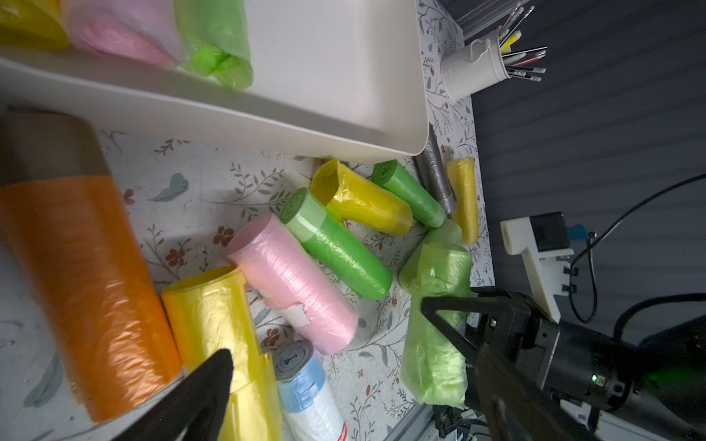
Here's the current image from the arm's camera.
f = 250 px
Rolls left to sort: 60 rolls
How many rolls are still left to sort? There are 60 rolls left to sort.
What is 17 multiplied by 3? Fifty-one
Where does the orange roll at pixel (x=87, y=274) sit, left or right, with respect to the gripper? Compared with the jaws, the orange roll at pixel (x=87, y=274) is off to the left.
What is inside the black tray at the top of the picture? The tray is actually white, and it holds yellow, pink and green plastic-like items.
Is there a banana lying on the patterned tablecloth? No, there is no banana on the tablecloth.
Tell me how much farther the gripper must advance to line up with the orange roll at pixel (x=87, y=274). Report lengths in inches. Depth-wise, along the approach, the orange roll at pixel (x=87, y=274) lies in front of the fingers by 1.5 inches.
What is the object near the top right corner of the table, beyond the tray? A white cup holding pencils
